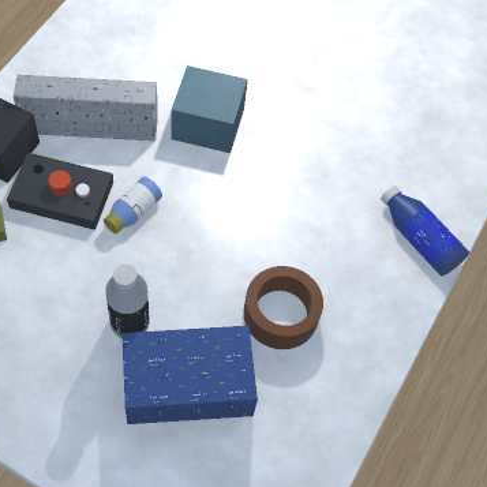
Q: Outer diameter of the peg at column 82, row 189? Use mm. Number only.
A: 20
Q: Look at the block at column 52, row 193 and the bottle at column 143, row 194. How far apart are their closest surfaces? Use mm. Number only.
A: 12
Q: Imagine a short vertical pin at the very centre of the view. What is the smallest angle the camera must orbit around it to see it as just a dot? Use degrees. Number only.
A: 29
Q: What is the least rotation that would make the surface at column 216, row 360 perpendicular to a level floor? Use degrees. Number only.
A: 90
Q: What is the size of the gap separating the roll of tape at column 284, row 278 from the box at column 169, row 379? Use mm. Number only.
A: 17
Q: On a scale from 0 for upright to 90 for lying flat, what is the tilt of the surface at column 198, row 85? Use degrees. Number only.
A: 90
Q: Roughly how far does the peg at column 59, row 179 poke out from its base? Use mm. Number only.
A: 21
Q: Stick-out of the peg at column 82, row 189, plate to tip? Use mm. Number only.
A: 7
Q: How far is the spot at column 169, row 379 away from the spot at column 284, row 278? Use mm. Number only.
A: 231
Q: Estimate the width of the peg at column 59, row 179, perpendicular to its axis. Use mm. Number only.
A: 33
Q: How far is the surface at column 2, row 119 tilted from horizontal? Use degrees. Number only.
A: 0
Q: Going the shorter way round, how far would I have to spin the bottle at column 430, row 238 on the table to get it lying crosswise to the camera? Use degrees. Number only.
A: 54
